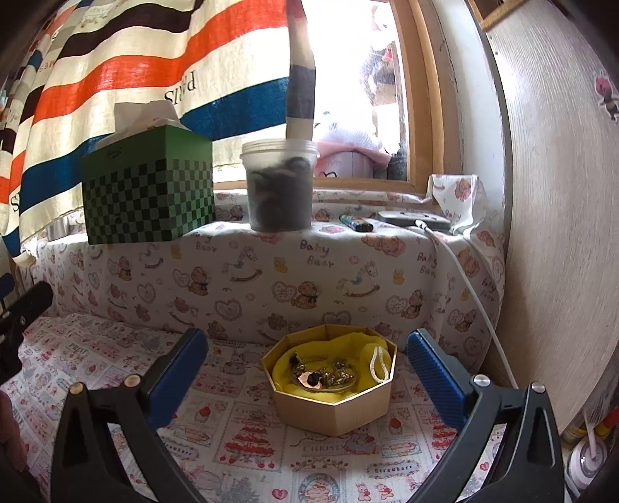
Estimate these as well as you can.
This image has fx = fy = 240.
Let me know the depth of the spot at pixel [419, 274]. Use cm. No need to be exact.
Answer: 25 centimetres
How far away from the viewer does the spot at pixel [409, 172] sit (cm)? No need to be exact.
Answer: 38 centimetres
I'd like the distance from the camera to the spot at pixel [232, 121]. Use cm. No need to be exact.
Answer: 27 centimetres
how far apart the spot at pixel [163, 243] and the spot at pixel [409, 172]
Use cm. No need to be exact.
Answer: 40 centimetres
The spot at pixel [232, 121] from the spot at pixel [266, 148], distance (cm)? No need to be exact.
Answer: 10 centimetres
